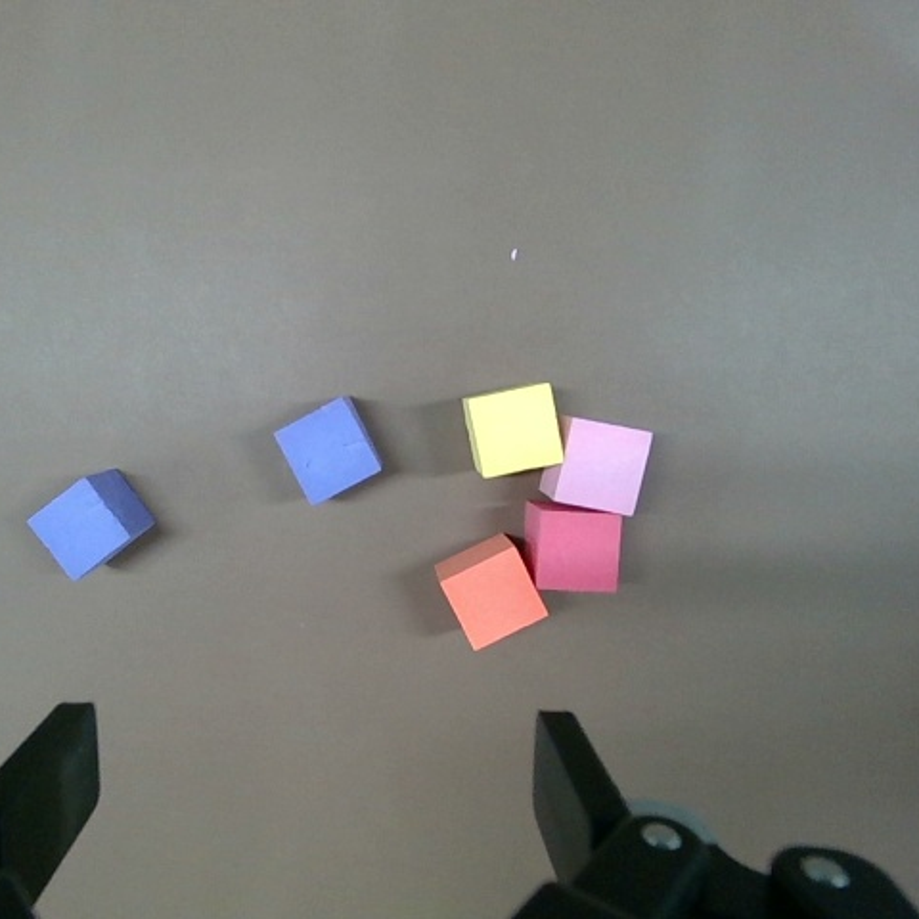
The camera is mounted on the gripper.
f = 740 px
Q1. Should the yellow block at <514, 422> go down or up in the frame in order to reach the orange block at <487, 582>?
A1. down

Q2. Left or right: which lateral move takes the gripper toward the orange block at <487, 582>?
A2. right

Q3. How should the pink block at <598, 477> be displaced, using the camera's left/right, up/down and forward/back directions, so that it sits where the orange block at <487, 582> is?
A3. 8 centimetres left, 8 centimetres down, 1 centimetre forward

Q4. Without moving the gripper, would the yellow block at <514, 422> need to be moved left to get in line with it?
A4. yes

